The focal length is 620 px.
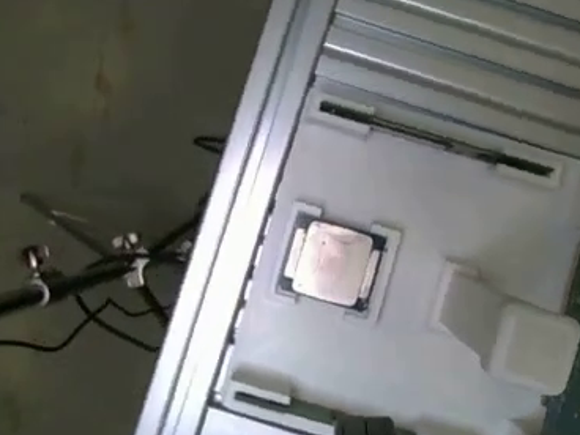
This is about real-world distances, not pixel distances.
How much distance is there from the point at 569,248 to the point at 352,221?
128mm

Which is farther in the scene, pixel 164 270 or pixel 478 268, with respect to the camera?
pixel 164 270

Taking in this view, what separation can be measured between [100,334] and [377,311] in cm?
100.7

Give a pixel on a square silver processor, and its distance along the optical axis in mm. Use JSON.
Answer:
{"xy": [328, 260], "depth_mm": 347}

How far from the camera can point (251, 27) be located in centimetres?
122.9

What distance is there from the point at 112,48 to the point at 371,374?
3.530 ft

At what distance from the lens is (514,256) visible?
35.5cm

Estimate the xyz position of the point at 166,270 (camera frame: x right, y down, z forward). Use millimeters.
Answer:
(-212, 91, 1086)

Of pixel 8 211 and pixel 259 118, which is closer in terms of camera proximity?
pixel 259 118

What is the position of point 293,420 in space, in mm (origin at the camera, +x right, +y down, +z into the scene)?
(3, 118, 363)

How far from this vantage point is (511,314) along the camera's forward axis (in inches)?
8.59

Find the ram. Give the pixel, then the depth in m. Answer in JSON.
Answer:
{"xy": [284, 410], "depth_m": 0.343}

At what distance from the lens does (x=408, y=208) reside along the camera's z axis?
35.8cm

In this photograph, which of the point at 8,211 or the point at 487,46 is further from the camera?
the point at 8,211

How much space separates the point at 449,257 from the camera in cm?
35.6

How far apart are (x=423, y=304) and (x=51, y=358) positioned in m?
1.080

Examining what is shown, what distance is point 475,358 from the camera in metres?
0.357

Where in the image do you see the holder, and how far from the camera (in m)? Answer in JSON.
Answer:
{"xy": [446, 227], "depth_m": 0.357}

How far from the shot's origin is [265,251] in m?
0.364

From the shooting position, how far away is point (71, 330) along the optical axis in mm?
1246
